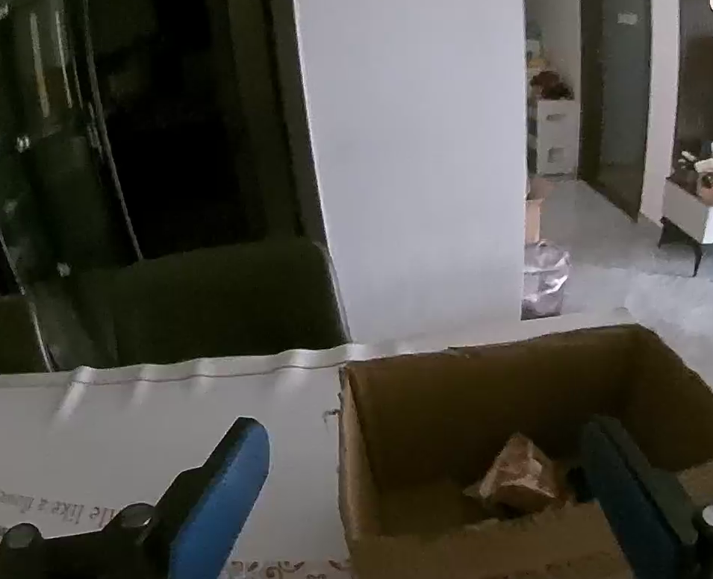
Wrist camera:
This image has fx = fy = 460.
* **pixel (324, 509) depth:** 37.9 cm
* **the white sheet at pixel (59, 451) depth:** 47.4 cm
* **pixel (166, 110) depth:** 130.6 cm
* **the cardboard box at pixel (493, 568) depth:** 20.3 cm
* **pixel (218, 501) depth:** 9.1 cm
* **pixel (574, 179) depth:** 313.5 cm
